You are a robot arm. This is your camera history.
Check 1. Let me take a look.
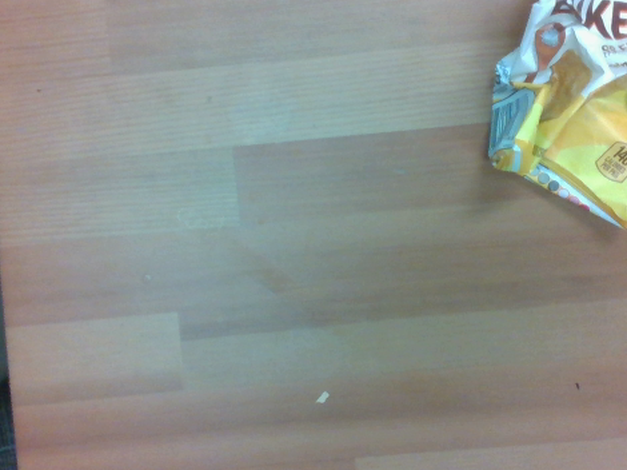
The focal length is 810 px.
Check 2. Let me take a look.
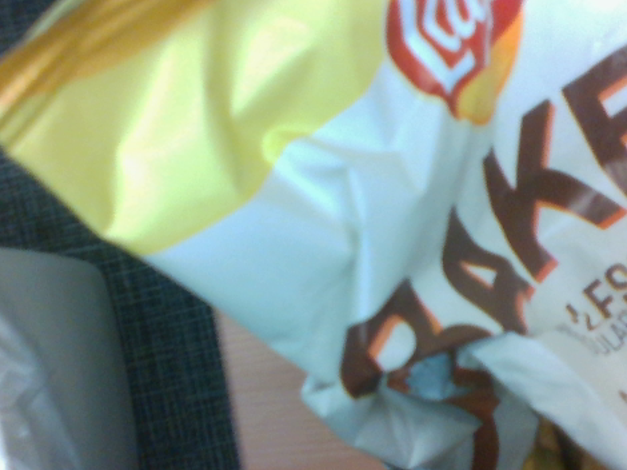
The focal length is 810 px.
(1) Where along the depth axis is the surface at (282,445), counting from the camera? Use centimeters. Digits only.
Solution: 35.2
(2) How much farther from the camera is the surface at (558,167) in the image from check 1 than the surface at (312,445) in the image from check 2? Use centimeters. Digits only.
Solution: 6.4
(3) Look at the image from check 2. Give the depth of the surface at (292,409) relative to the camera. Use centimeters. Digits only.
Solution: 35.2
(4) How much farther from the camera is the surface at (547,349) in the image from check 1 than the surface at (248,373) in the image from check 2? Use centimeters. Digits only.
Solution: 8.0
